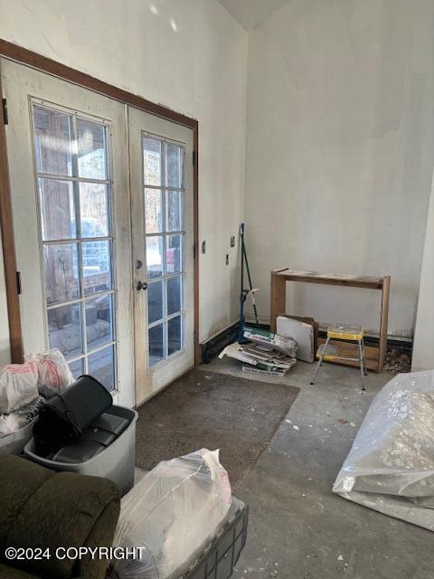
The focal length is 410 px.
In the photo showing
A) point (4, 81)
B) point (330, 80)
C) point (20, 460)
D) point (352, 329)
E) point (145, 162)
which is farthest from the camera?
point (330, 80)

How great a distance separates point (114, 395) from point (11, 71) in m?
1.88

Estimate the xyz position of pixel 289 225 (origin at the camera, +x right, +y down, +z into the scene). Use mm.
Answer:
(755, -661, 4219)

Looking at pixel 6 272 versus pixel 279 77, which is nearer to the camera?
pixel 6 272

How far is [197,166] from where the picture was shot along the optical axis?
3344mm

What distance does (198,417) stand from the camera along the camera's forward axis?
2.79 meters

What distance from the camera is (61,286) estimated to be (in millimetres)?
2209

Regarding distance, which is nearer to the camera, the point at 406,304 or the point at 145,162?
the point at 145,162

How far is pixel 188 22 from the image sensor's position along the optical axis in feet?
10.1

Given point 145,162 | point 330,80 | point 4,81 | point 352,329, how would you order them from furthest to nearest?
1. point 330,80
2. point 352,329
3. point 145,162
4. point 4,81

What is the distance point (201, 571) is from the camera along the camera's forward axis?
121cm

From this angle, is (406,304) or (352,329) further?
(406,304)

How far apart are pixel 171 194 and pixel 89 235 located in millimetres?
930

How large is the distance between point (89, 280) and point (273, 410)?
1565 millimetres

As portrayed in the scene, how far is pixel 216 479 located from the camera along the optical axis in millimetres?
1409

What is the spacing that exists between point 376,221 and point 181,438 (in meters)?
2.69

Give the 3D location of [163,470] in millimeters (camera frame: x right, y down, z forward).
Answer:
(-191, 645, 1447)

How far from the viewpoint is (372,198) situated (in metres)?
3.84

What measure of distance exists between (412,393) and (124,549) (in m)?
1.82

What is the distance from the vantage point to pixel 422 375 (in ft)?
8.39

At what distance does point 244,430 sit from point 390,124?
2961mm

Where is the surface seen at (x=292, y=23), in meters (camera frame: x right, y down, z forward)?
(0.72, -2.54, 3.88)

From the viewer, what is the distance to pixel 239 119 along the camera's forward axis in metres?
4.06
